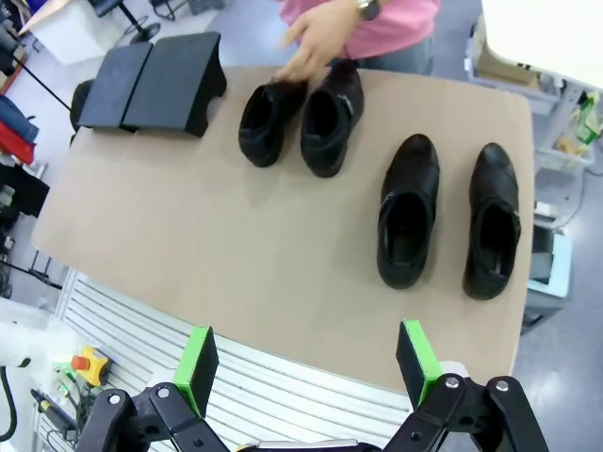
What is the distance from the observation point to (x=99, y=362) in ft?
2.311

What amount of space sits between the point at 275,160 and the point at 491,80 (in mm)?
1111

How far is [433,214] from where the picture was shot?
47.4cm

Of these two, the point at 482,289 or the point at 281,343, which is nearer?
the point at 482,289

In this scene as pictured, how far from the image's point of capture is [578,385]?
1.021 metres

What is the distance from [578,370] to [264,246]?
146.1 cm

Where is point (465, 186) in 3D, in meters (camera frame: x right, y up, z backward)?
(0.283, 0.077, -0.540)

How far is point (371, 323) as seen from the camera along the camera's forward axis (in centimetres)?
50.7

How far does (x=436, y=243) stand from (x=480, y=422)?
466 millimetres

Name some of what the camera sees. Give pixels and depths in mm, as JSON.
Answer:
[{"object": "stand", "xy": [155, 85], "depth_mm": 710}]

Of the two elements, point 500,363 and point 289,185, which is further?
point 289,185

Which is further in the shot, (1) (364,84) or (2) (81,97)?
(2) (81,97)

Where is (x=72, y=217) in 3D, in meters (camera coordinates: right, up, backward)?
(-0.603, 0.039, -0.765)

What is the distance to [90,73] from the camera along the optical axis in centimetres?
264.9

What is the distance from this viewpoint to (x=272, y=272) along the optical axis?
57.6 centimetres

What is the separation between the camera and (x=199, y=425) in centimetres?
8.1

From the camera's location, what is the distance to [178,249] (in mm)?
640

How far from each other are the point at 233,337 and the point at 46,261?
7.305 feet
